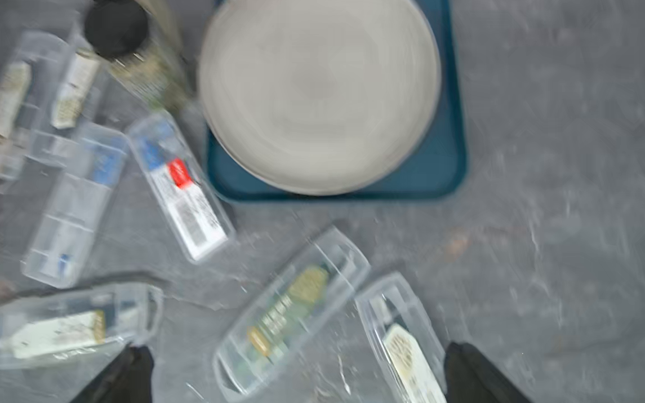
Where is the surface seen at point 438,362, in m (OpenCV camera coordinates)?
(0.084, 0.108, 0.303)

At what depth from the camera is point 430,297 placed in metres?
0.32

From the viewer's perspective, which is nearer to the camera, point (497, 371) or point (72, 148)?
point (497, 371)

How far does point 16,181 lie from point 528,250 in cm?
44.0

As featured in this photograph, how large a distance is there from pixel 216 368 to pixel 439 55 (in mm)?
295

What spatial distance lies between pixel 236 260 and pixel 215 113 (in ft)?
0.38

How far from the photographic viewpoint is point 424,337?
30.3 cm

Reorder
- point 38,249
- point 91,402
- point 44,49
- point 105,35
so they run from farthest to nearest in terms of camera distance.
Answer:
point 44,49
point 38,249
point 105,35
point 91,402

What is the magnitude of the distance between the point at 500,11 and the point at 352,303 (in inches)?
11.08

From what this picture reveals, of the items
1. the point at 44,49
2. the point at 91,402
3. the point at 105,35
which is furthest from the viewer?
the point at 44,49

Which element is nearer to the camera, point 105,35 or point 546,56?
point 105,35

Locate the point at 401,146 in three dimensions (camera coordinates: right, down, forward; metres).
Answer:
(0.062, -0.043, 0.306)

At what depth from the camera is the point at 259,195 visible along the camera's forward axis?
1.054 feet

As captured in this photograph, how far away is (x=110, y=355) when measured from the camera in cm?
30.5

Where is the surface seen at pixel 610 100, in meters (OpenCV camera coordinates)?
(0.249, -0.084, 0.337)

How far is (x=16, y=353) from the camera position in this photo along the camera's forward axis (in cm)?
28.9

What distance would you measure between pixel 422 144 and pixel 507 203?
0.266 feet

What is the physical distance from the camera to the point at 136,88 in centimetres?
27.7

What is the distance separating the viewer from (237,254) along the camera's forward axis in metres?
0.32

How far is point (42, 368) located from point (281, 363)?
19.0 cm

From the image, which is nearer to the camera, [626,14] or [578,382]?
[578,382]

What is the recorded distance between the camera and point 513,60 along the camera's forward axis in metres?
0.34

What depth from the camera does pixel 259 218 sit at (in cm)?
32.3
